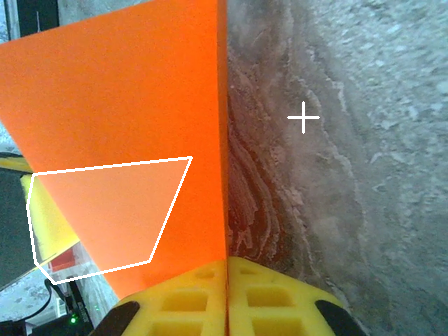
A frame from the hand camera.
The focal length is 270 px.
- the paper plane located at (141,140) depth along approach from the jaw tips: 3.2 cm
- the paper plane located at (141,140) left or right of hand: Left
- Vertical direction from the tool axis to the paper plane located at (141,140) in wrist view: Up
